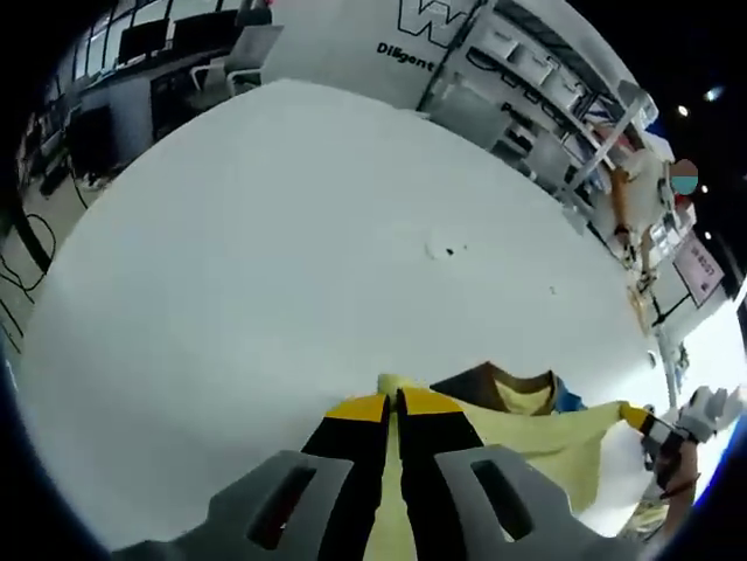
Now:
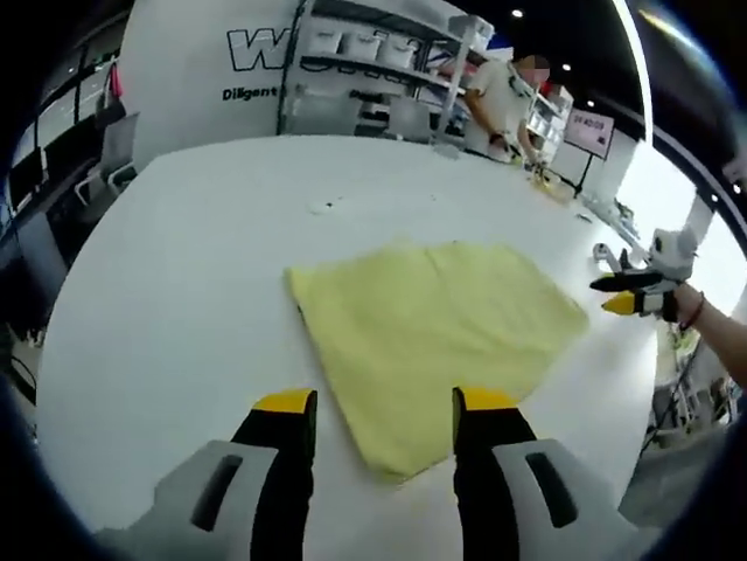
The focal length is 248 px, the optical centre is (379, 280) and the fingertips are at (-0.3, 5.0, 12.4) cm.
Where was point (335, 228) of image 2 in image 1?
[441, 285]
